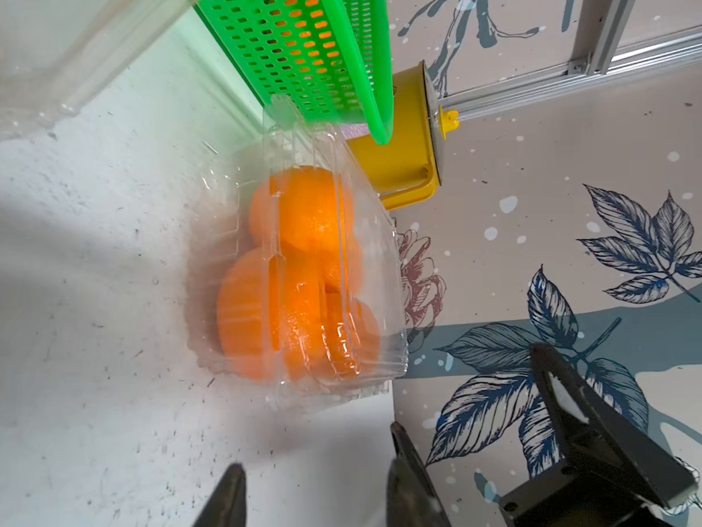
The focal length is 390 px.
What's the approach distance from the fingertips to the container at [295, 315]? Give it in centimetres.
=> approx. 11.0 cm
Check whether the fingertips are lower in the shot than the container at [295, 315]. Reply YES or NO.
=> YES
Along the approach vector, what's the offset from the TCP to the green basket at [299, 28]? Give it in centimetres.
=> approx. 20.7 cm
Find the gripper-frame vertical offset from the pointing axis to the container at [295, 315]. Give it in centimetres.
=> 3.2 cm down
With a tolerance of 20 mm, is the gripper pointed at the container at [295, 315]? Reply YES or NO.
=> NO
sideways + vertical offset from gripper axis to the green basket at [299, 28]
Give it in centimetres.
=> 0.9 cm left, 9.8 cm up
